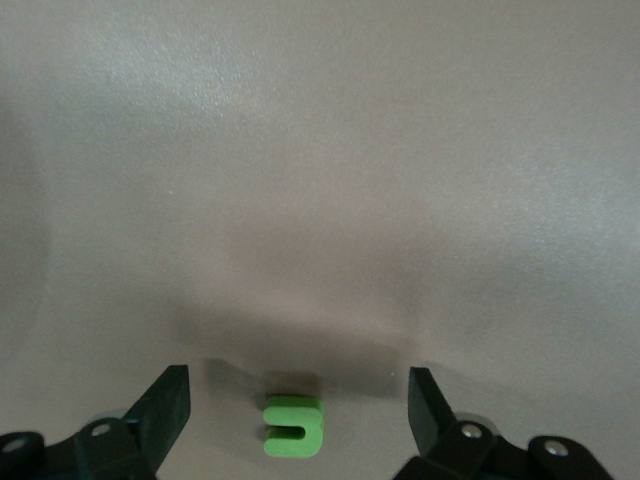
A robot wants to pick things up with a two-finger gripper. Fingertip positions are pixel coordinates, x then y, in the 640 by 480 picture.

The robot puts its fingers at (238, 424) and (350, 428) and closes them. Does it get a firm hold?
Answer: Yes

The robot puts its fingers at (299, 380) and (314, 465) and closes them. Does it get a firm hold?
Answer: Yes

